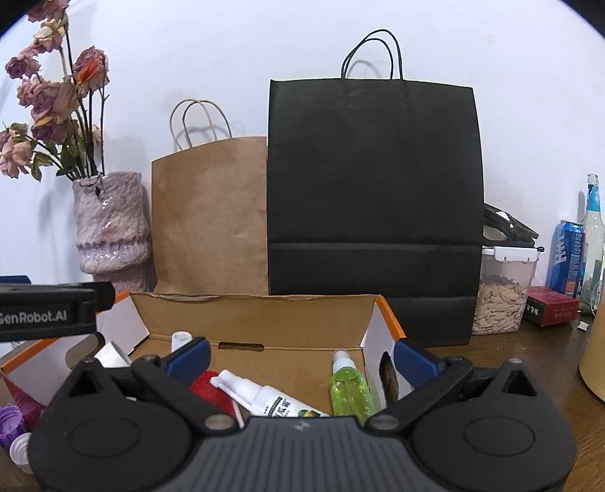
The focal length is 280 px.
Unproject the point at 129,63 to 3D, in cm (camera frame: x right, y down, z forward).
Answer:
(-35.5, -42.9, 36.7)

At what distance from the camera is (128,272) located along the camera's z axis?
0.386 m

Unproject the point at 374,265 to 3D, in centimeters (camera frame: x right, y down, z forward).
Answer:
(8.0, -0.9, 31.3)

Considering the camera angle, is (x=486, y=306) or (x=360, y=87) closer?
(x=360, y=87)

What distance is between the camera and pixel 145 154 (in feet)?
1.375

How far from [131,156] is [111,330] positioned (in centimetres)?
33.3

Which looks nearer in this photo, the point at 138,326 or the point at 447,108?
the point at 447,108

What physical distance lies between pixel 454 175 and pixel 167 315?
1.300ft

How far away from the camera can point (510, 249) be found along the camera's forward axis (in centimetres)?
28.4

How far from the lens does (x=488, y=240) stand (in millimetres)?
295

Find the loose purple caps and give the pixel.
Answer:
[11,424]

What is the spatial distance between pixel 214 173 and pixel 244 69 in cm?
19.9

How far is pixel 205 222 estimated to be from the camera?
1.201 ft

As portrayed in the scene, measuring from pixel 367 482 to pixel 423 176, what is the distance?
1.017ft

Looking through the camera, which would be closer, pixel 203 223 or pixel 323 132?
pixel 323 132

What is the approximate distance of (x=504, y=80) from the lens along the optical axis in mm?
314

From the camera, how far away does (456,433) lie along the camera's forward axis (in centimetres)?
4.7

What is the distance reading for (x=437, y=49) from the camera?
0.319m
